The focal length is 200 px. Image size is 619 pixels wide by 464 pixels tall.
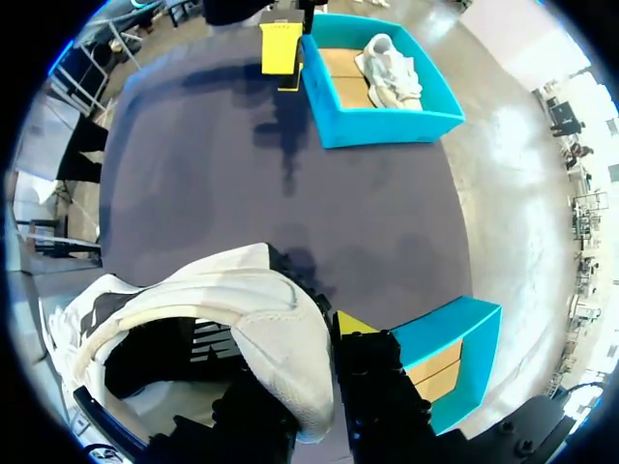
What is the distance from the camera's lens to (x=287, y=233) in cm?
38.0

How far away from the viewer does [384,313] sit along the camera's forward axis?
405 millimetres

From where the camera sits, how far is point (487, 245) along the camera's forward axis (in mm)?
1420

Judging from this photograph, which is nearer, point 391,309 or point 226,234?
point 226,234

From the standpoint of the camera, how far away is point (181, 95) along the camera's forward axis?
34.5 cm

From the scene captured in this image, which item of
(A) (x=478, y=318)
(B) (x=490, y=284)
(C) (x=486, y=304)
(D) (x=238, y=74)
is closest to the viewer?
(A) (x=478, y=318)

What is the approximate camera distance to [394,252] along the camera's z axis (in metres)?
0.412

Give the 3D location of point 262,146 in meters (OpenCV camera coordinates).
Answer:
(-0.124, -0.188, 0.377)

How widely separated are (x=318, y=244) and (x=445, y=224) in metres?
0.316

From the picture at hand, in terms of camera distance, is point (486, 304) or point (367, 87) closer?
point (486, 304)

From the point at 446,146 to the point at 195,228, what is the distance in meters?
1.821

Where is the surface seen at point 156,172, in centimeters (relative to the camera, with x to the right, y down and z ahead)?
(-38.6, -15.1, 33.6)

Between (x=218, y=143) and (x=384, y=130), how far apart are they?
1.133 ft

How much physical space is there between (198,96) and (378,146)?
0.474m

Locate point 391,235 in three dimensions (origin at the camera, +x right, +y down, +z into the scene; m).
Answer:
(0.143, -0.005, 0.412)

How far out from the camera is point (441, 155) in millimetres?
445

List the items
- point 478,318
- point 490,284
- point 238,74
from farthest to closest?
point 490,284 → point 238,74 → point 478,318

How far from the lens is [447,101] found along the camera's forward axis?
32.0cm

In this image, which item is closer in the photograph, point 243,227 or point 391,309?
point 243,227

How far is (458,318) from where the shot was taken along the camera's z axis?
0.346 meters

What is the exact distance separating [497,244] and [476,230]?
40.4cm

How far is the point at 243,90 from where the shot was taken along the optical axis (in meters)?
0.372

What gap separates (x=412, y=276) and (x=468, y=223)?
1412 millimetres
